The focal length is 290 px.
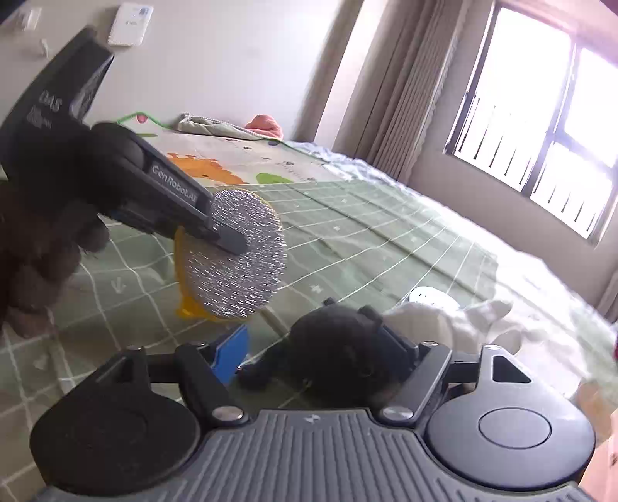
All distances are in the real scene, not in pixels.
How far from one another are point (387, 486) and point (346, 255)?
1.300ft

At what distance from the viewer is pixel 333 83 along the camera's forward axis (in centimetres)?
145.9

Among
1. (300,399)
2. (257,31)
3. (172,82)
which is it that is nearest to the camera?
(300,399)

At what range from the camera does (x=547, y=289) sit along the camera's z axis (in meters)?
0.723

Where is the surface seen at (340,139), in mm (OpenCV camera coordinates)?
(203, -880, 1981)

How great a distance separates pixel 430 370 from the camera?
74 millimetres

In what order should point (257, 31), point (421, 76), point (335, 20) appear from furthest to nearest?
point (421, 76)
point (335, 20)
point (257, 31)

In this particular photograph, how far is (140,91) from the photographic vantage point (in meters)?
0.823

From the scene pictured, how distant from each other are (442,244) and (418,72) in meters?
1.803

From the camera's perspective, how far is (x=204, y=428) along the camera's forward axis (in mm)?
55

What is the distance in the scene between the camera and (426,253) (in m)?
0.576

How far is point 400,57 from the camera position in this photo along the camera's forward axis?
1797 mm

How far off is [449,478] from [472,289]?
1.766ft

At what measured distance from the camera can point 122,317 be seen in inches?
7.63

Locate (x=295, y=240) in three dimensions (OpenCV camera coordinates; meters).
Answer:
(-0.024, -0.027, 0.402)

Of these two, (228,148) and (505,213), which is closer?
(228,148)

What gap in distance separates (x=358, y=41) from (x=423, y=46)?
702mm

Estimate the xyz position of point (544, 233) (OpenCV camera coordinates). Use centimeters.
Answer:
(168.1, -19.1, 158.0)

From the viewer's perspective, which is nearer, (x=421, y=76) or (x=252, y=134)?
(x=252, y=134)

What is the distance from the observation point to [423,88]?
69.16 inches

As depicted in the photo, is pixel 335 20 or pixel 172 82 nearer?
pixel 172 82

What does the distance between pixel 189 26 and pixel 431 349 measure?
1.287m

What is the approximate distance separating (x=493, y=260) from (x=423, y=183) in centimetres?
148.1
